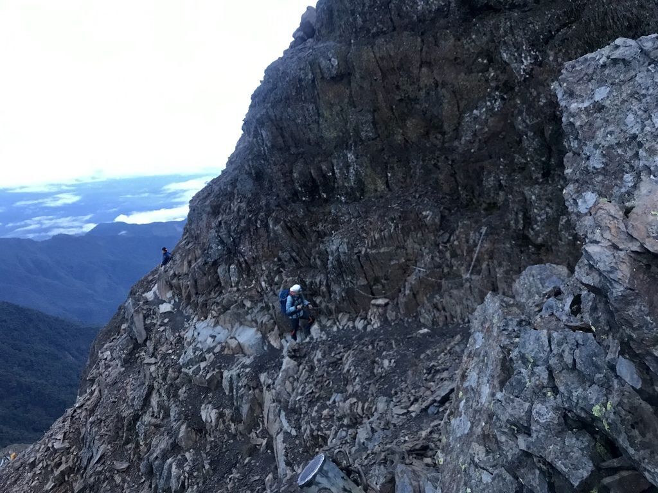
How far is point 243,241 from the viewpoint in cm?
2312

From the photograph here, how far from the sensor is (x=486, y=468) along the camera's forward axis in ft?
25.0

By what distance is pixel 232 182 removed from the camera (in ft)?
83.8

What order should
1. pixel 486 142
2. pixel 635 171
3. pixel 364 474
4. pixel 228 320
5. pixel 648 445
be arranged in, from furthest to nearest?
pixel 228 320
pixel 486 142
pixel 364 474
pixel 635 171
pixel 648 445

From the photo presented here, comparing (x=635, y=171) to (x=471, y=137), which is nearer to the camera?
(x=635, y=171)

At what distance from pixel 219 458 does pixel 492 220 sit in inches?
566

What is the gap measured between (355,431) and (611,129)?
433 inches

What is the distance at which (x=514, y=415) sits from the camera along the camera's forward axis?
7.20 metres

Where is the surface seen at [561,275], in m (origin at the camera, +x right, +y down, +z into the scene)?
(6.73, 0.85, 13.20)

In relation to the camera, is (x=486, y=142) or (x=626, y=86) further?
(x=486, y=142)

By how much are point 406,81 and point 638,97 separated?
38.7ft

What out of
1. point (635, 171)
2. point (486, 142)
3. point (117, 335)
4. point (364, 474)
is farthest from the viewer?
point (117, 335)

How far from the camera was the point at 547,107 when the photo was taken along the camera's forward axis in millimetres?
14883

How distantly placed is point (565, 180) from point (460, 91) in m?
5.19

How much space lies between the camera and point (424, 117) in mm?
18172

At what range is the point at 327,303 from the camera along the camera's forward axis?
19.8 m

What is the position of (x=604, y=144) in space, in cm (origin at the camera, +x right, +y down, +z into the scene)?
(457, -169, 754)

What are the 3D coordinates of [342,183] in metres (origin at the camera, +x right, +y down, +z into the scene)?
(0.62, -2.80, 20.38)

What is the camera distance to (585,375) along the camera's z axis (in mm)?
6496

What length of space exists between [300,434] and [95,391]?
17854mm

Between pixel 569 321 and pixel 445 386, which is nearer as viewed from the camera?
pixel 569 321

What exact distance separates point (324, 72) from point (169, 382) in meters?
16.7

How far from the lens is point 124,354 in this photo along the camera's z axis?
27750 mm
